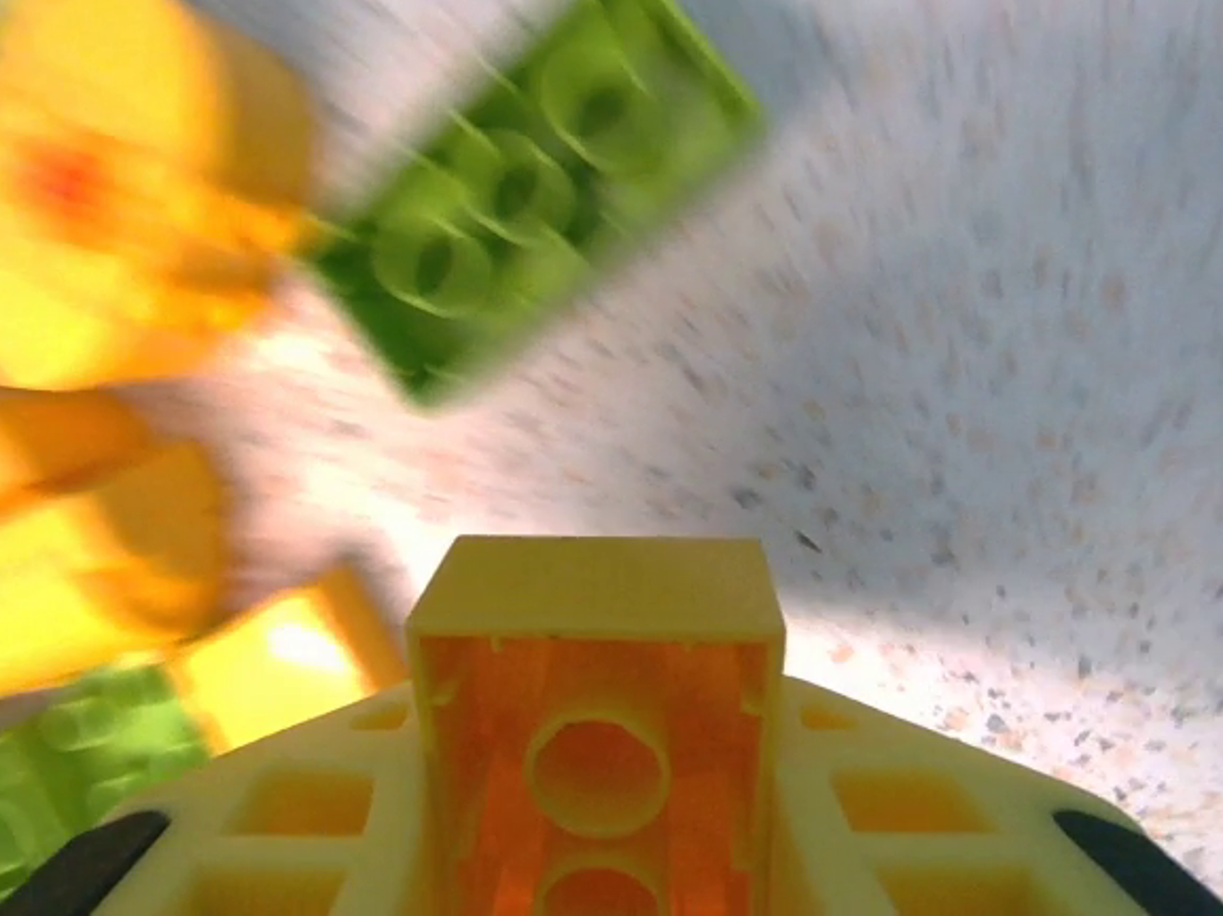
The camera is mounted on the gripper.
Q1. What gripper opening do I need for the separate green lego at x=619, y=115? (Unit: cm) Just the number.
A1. 3.0

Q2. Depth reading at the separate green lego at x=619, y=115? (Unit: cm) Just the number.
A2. 11.2

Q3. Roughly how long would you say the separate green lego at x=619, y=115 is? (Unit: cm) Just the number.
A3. 6.2

